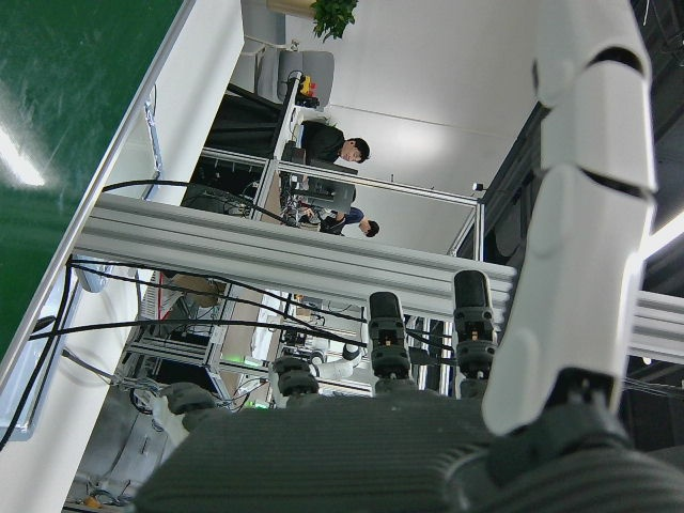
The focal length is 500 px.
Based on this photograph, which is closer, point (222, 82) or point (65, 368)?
point (65, 368)

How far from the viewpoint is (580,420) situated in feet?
0.260

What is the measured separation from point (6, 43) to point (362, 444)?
250 millimetres

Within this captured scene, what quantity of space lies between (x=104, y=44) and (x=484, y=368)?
300 mm

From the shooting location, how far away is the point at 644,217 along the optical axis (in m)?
0.088

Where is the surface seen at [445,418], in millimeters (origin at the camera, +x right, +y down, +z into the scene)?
(21, 33, 105)

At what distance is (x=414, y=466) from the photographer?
89mm

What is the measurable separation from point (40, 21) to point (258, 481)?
26.8 cm

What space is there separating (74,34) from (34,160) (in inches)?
3.03

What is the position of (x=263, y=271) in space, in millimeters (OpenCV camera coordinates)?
(-77, 11, 474)

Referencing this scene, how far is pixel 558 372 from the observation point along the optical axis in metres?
0.084

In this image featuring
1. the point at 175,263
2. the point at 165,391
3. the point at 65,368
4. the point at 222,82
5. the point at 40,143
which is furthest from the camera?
the point at 222,82

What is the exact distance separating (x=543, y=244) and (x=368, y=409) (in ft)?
0.166

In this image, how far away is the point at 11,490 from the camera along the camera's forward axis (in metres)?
0.772

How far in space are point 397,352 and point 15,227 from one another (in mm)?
212

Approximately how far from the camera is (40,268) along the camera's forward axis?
295 mm

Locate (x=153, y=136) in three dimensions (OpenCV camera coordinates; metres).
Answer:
(-0.339, -0.221, 0.882)

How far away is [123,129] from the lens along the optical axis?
0.368 m

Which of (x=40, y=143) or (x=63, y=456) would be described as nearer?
(x=40, y=143)

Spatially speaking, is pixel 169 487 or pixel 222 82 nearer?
pixel 169 487

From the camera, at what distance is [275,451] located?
0.308 ft

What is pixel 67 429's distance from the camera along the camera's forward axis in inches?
36.84

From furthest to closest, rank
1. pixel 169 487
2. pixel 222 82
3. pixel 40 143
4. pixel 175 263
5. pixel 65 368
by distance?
pixel 222 82 > pixel 65 368 > pixel 175 263 > pixel 40 143 > pixel 169 487
